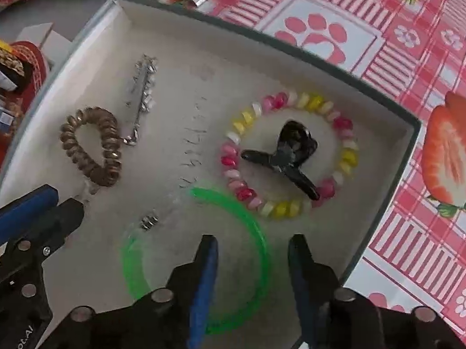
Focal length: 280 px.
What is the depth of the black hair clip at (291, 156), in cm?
12.9
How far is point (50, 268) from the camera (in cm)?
15.0
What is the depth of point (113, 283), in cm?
14.2
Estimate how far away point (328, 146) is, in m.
0.14
